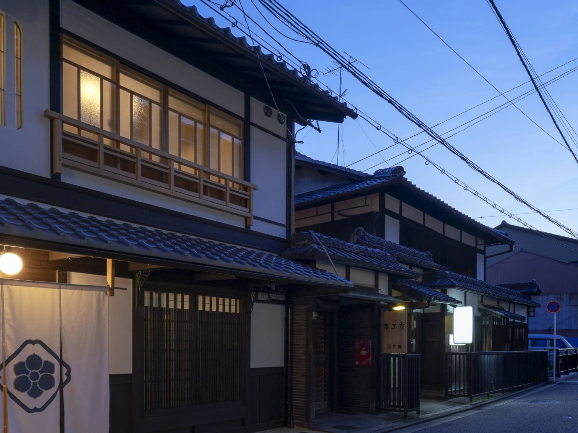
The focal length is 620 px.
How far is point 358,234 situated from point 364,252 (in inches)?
51.2

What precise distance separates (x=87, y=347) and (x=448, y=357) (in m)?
12.5

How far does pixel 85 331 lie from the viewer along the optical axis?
28.0 ft

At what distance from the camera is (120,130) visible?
399 inches

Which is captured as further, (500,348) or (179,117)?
(500,348)

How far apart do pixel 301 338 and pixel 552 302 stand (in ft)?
48.2

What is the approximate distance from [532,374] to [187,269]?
1834 centimetres

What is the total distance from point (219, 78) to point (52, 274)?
18.0ft

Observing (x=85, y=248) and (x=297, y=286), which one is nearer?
(x=85, y=248)

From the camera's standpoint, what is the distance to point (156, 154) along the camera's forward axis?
10.4 m

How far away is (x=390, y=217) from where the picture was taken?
19567 mm

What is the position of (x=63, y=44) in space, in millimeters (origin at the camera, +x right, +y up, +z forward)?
(-3379, 2571, 9177)

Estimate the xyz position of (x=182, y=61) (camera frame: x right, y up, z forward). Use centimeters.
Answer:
(-198, 289, 1140)

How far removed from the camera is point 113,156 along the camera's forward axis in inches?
387

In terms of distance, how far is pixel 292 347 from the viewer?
13.2 meters

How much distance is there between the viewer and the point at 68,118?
8848 millimetres

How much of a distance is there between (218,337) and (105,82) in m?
4.98

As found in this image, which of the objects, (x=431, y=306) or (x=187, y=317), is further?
(x=431, y=306)

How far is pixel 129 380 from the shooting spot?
9542 mm

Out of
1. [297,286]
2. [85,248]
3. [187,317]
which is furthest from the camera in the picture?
[297,286]

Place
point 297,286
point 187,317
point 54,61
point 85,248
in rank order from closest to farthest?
point 85,248 → point 54,61 → point 187,317 → point 297,286

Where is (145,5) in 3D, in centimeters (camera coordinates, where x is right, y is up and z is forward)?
(-231, 340, 983)

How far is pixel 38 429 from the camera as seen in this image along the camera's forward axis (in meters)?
7.83
